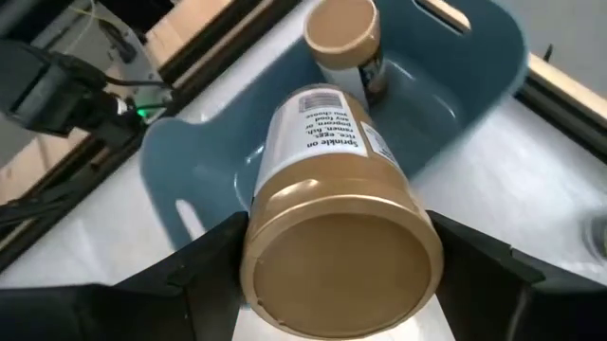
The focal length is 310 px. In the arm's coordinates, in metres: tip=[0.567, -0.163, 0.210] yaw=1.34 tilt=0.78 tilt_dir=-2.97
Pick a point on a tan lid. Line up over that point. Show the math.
Tan lid: pixel (341, 256)
Where the gripper would land: (339, 223)
Offset right in the picture ≈ 0.006 m
Offset up in the picture ≈ -0.013 m
Picture right, in the arm's axes = (cos(yaw), sin(yaw)) = (cos(1.34), sin(1.34)) = (0.229, 0.973)
Picture up, in the arm's axes = (-sin(yaw), cos(yaw)) = (-0.973, 0.229)
Move = offset right × picture right + offset up × picture up = 0.006 × (0.229, 0.973) + (-0.013) × (-0.973, 0.229) = (0.014, 0.003) m
Target = tip + move = (0.567, -0.163) + (0.014, 0.003) = (0.581, -0.160) m
Distance to move = √(0.014² + 0.003²) = 0.014 m
Lined up already (within 0.02 m)? 0.014 < 0.02, so yes
